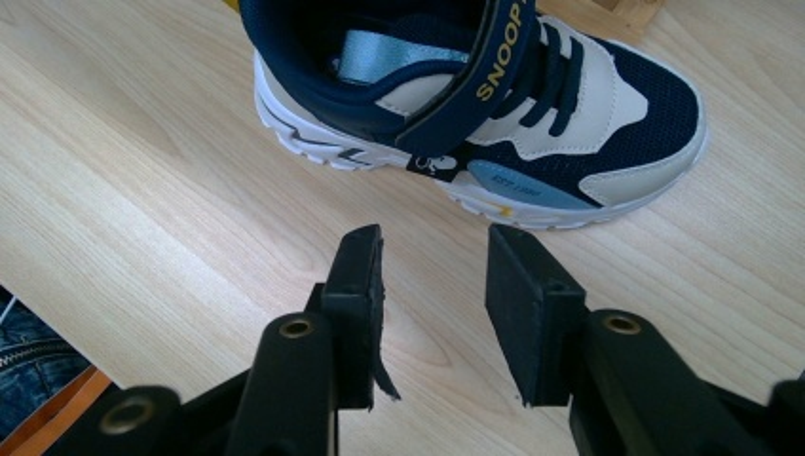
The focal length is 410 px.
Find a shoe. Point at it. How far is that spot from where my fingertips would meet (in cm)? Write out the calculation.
Where the fingertips would meet: at (434, 251), depth ≈ 11.2 cm
Shoe: at (460, 90), depth ≈ 14.2 cm
Ahead = object depth − fingertip depth = 14.2 − 11.2 = 3.0 cm
Right of the fingertips ≈ 1.1 cm
Down from the fingertips ≈ -5.4 cm
Distance = √(ahead² + right² + down²) = √(3.0² + 1.1² + (-5.4)²) = 6.3 cm
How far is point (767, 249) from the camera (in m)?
0.214
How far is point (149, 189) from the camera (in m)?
0.240
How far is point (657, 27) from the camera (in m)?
0.230
